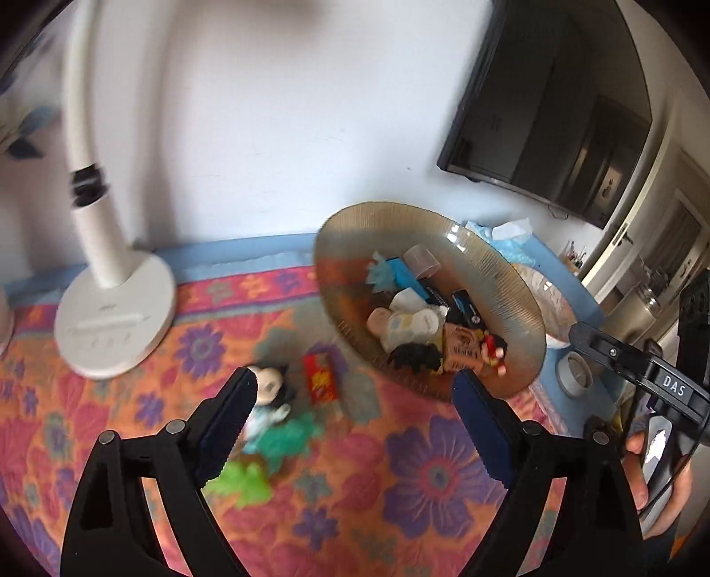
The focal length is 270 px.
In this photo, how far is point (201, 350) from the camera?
214 millimetres

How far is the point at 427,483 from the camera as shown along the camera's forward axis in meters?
0.181

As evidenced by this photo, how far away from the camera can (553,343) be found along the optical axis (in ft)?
1.048

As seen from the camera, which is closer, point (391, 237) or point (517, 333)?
point (517, 333)

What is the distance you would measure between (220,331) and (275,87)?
256 millimetres

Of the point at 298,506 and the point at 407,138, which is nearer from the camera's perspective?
the point at 298,506

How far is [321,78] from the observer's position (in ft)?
0.739

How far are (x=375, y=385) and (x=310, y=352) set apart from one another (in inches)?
2.61

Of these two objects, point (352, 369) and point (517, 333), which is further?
point (517, 333)

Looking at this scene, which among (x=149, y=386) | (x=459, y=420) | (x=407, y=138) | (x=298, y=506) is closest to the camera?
(x=298, y=506)

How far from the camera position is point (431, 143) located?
0.340 meters

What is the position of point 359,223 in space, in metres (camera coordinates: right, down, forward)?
(0.010, -0.088, 0.317)

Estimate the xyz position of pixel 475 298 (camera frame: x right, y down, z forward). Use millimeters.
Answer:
(168, 2, 343)

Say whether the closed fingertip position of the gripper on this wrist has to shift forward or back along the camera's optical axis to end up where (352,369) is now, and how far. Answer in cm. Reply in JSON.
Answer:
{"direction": "forward", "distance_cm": 11.3}

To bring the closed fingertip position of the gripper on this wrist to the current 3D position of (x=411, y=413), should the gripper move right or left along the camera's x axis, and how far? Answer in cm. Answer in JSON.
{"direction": "right", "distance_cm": 5.4}

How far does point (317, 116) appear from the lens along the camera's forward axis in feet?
0.857

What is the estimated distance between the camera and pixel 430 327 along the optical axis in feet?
0.857

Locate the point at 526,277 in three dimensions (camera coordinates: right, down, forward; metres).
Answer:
(0.336, -0.037, 0.445)

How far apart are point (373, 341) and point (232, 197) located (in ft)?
0.779

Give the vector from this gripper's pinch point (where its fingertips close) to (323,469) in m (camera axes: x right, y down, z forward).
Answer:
(-0.021, 0.096, 0.045)

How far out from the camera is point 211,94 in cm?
19.2

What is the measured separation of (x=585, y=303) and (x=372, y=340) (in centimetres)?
43.3

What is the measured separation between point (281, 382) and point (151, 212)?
262 millimetres

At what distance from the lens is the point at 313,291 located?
29.3cm

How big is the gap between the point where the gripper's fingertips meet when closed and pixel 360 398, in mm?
110

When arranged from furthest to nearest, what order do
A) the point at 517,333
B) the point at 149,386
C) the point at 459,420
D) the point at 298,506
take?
the point at 517,333
the point at 459,420
the point at 149,386
the point at 298,506

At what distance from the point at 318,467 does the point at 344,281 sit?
19.4 centimetres
